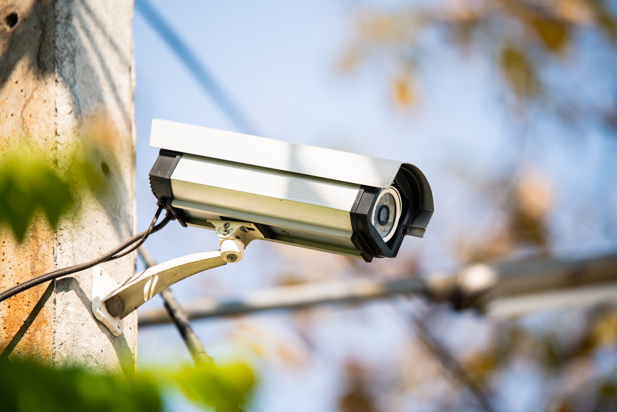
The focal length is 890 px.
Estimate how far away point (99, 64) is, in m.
1.007
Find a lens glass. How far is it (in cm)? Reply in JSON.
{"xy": [384, 214], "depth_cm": 85.1}
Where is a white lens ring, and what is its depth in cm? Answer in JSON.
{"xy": [391, 219], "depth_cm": 86.6}
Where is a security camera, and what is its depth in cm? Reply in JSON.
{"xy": [267, 206], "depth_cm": 83.5}
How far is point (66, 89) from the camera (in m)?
0.936
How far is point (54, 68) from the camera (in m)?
0.933
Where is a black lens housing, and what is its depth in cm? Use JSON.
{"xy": [406, 221], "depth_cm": 87.9}
